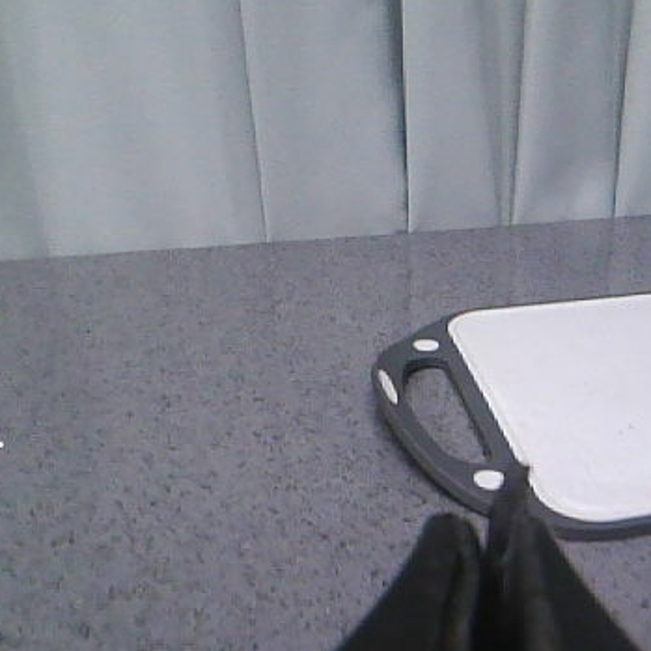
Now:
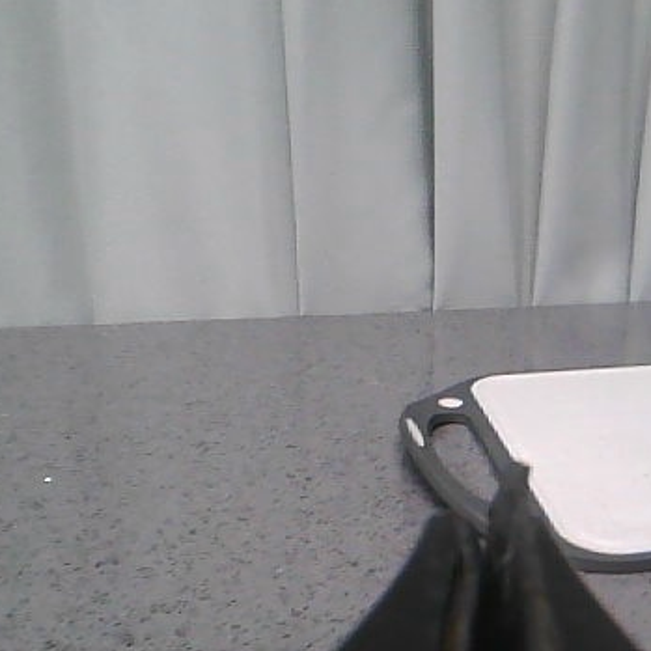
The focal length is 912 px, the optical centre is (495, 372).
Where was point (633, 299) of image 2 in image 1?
[618, 213]
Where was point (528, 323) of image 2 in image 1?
[508, 245]
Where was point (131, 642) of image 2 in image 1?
[88, 633]
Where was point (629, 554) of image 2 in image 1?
[612, 521]
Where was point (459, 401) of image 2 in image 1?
[435, 344]
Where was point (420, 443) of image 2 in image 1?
[394, 399]
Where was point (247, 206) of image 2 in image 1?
[203, 125]
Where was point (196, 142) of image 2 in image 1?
[143, 56]
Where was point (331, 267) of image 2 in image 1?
[297, 189]
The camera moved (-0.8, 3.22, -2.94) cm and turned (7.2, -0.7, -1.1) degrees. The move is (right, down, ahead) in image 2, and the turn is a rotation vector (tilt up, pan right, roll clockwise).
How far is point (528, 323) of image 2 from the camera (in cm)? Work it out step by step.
Same point in image 1: (508, 245)
Lens distortion: small
Corrected for the turn = (508, 245) rotated by (-7.2, 0.7, 1.1) degrees = (520, 361)
Shift in y = 361 - 323 = 38 px
Pixels from centre = 361 - 372 = -11 px
Depth = (focal length · move down - pixels from centre · move ahead) / shift = (912 · 3.22 - (-11) · (-2.94)) / 38 = (2936.64 - 32.34) / 38 = 2904.3 / 38 = 76.4 cm
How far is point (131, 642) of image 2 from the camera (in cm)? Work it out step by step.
Same point in image 1: (88, 633)
Lens distortion: small
Corrected for the turn = (88, 633) rotated by (-7.2, 0.7, 1.1) degrees = (77, 752)
Shift in y = 752 - 642 = 110 px
Pixels from centre = 752 - 372 = 380 px
Depth = (focal length · move down - pixels from centre · move ahead) / shift = (912 · 3.22 - 380 · (-2.94)) / 110 = (2936.64 - (-1117.2)) / 110 = 4053.84 / 110 = 36.9 cm
